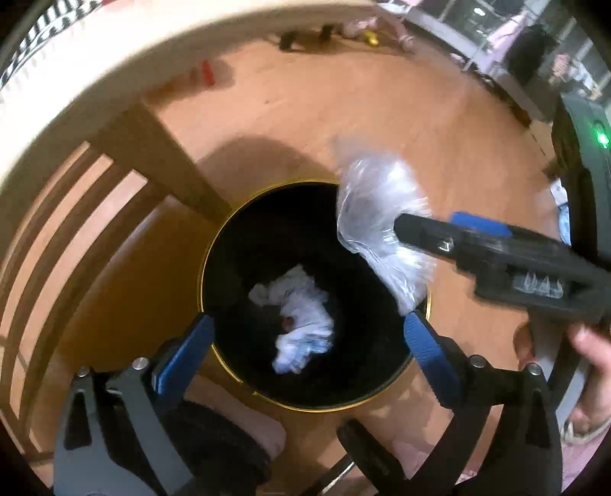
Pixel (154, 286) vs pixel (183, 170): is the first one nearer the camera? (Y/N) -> N
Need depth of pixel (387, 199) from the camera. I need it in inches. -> Approx. 5.7 in
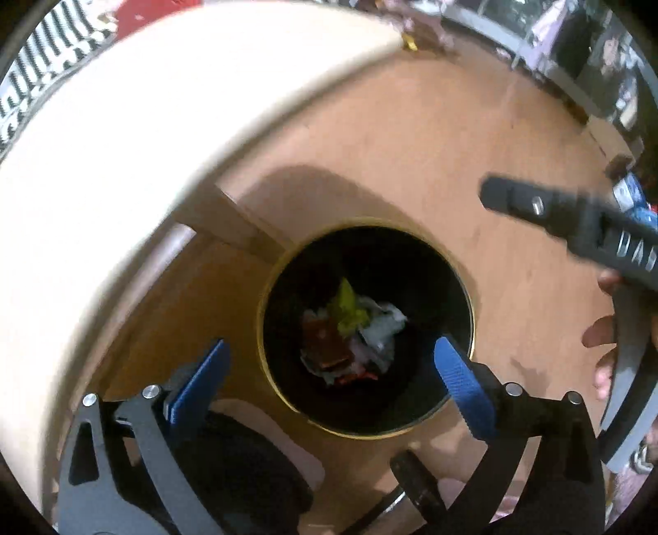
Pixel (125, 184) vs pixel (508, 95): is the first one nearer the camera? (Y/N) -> Y
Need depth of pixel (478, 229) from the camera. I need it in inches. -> Approx. 25.5 in
